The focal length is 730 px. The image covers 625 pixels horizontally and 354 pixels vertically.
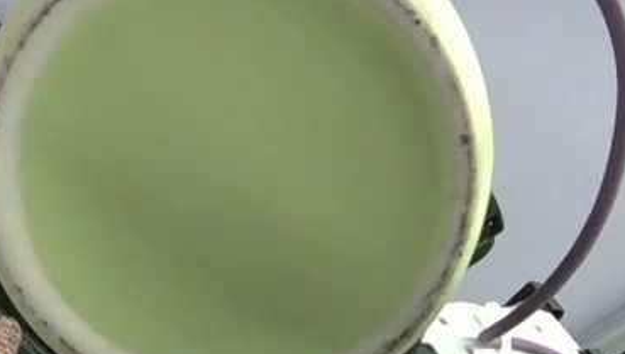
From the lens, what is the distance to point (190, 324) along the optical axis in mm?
84

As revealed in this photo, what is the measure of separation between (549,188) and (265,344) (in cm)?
78.1

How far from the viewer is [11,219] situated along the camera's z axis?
0.079 m

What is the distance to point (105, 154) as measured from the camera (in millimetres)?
78

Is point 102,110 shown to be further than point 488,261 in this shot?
No

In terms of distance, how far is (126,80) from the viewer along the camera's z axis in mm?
77

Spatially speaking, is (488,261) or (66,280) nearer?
(66,280)

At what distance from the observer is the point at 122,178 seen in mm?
79

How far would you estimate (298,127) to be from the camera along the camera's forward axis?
0.080 metres

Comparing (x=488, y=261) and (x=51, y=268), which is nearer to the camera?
(x=51, y=268)

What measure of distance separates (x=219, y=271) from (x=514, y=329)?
40.1cm

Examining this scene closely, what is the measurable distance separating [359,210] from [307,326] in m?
0.015

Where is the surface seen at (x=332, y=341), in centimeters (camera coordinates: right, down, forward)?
(0.2, 2.0, 8.7)

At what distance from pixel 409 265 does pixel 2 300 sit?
2.145 feet

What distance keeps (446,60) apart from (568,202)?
79.6 centimetres

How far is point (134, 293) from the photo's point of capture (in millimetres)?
82

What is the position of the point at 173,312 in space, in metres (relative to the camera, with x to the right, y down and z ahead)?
(-0.016, 0.016, 0.083)

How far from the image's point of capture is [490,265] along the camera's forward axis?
84.0 centimetres

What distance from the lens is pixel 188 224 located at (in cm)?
8.1

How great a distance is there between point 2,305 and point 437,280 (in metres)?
0.654

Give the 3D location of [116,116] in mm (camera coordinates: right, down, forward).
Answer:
(-21, -7, 78)
